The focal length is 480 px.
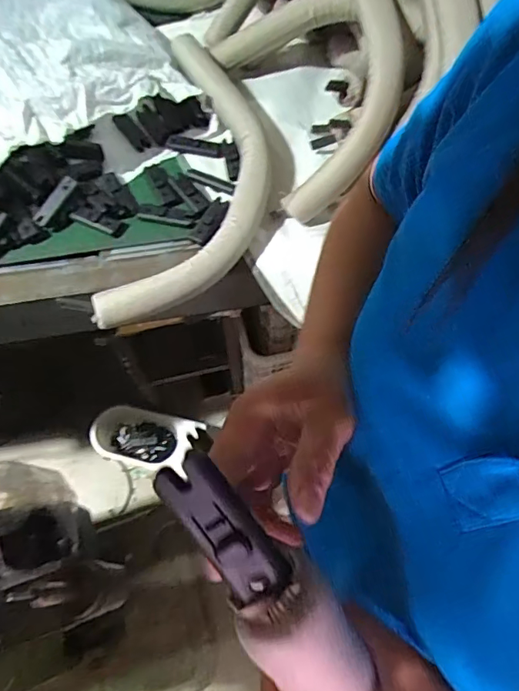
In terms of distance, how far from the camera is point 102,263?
0.642m

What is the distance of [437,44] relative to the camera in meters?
0.571

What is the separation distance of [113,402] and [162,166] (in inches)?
34.54

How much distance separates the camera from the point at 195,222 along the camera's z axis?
0.679 meters

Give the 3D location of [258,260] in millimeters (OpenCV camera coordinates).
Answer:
(-2, -112, 633)

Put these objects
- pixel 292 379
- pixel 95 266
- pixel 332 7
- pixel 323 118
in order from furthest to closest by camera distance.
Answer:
pixel 323 118 → pixel 332 7 → pixel 95 266 → pixel 292 379

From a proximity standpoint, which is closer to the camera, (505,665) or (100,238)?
(505,665)

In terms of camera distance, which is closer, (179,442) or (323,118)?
(323,118)

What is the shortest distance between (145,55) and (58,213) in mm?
323

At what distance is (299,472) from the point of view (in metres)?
0.229

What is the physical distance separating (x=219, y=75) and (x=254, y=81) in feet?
0.204

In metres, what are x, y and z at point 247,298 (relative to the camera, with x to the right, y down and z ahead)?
(-0.017, -0.066, 0.689)

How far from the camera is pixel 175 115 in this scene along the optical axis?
755 millimetres

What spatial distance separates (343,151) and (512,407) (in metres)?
0.494

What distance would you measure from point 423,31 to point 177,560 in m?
1.174

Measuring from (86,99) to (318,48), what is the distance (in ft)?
1.417

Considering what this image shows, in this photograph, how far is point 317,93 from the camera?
781mm

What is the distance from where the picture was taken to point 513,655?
0.195 metres

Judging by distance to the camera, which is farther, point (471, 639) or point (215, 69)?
point (215, 69)

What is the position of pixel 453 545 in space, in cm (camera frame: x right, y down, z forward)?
(8.7, 9.0, 21.7)

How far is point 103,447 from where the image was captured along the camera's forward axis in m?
1.330

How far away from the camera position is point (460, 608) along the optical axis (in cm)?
21.3

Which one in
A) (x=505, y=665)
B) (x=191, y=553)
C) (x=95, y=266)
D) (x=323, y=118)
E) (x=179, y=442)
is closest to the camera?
(x=505, y=665)
